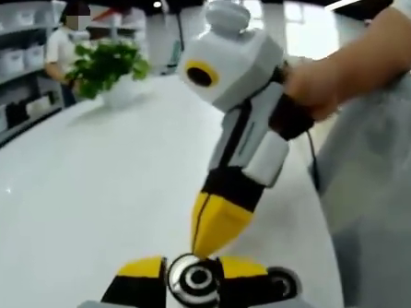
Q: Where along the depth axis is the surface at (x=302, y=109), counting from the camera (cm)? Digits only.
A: 16.0
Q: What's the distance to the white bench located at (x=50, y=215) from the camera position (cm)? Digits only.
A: 20.9
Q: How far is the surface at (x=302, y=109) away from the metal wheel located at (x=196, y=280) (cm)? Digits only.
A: 16.8
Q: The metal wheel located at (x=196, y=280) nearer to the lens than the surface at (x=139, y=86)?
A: yep
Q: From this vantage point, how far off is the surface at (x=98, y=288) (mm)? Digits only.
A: 126
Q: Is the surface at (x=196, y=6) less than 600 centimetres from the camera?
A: yep
